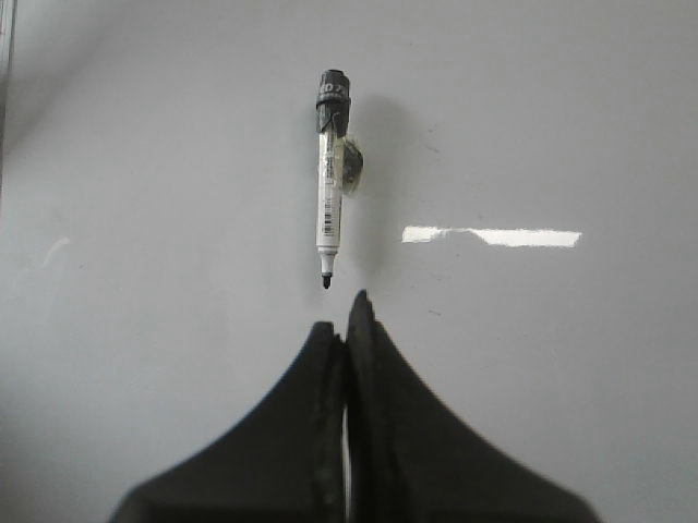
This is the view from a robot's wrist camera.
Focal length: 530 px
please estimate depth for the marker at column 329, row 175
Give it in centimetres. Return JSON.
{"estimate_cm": 33}
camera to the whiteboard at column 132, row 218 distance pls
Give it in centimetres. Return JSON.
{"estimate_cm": 36}
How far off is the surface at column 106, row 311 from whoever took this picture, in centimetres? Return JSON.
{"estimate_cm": 35}
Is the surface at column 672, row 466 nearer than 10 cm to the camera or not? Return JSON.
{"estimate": false}
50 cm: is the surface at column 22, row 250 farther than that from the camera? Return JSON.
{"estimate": false}
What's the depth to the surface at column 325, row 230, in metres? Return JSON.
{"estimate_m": 0.33}
